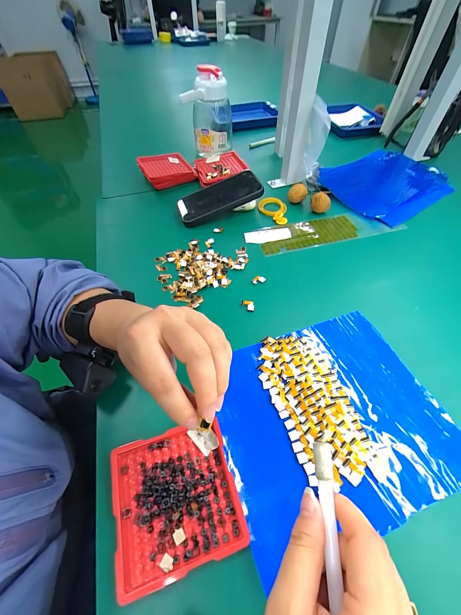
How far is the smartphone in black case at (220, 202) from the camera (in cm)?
46.0
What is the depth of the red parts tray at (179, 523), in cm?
21.2
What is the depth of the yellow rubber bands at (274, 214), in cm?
47.4
